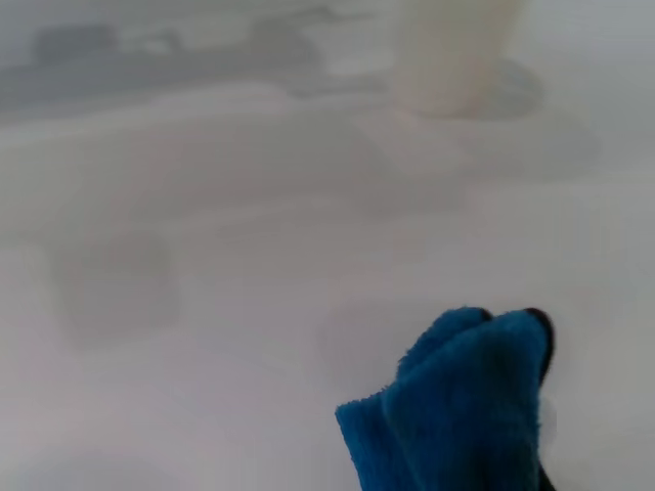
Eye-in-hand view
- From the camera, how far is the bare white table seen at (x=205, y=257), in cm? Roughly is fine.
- Roughly 28 cm
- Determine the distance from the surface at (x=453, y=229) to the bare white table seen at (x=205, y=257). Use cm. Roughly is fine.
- Roughly 12 cm
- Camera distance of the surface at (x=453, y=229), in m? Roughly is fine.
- Roughly 0.29 m
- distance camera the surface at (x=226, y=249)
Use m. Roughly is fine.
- Roughly 0.28 m
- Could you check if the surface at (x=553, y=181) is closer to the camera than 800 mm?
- Yes
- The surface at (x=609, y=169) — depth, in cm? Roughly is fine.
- Roughly 33 cm
